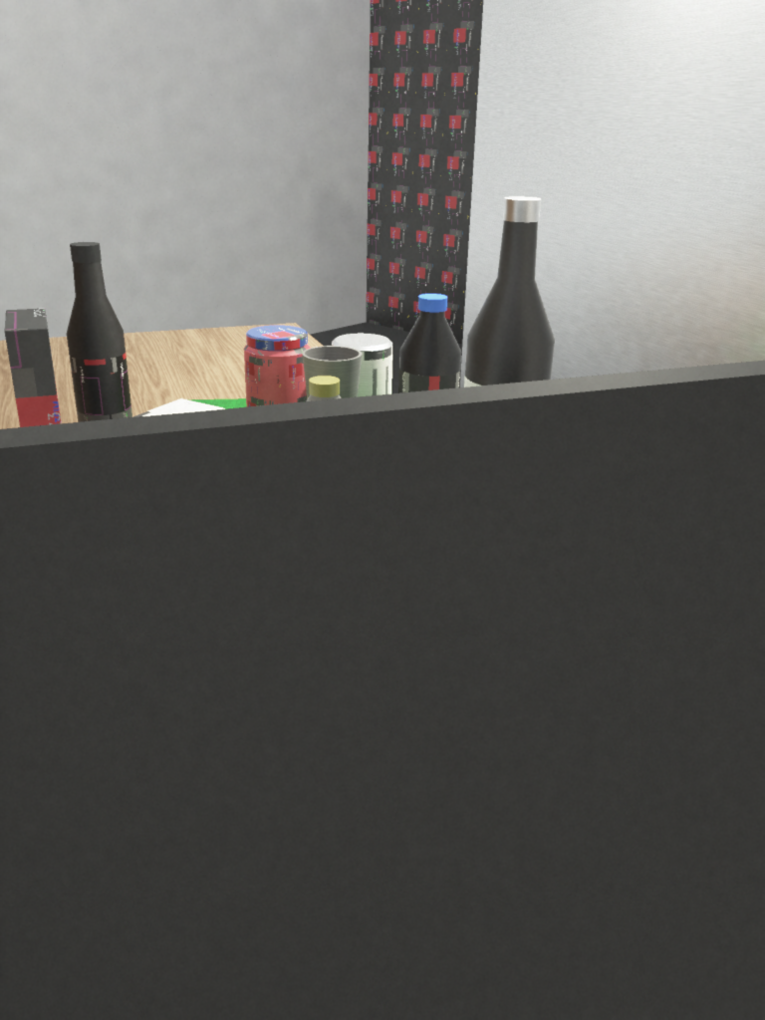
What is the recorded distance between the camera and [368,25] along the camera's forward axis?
417.5cm

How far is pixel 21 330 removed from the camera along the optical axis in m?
0.778

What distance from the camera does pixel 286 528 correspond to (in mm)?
339

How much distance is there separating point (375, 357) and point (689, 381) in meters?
0.675

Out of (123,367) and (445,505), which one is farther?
(123,367)

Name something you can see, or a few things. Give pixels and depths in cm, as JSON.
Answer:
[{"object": "bottle", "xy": [96, 343], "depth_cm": 92.4}]

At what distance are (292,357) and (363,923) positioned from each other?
2.362 ft

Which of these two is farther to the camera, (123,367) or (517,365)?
(123,367)

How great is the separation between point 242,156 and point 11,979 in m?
3.947

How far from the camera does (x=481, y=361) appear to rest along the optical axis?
0.742 metres

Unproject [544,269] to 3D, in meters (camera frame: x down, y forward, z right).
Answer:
(-0.400, 1.441, 0.269)

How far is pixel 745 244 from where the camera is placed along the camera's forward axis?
1.018 m

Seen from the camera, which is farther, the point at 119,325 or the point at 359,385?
the point at 359,385

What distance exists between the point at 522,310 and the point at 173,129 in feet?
10.941

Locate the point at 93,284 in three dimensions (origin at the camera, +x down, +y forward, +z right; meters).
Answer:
(-0.238, 0.914, -0.305)

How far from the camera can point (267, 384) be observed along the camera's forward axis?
1049mm

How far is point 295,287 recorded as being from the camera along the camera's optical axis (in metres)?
4.332

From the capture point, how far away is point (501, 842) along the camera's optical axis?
460mm
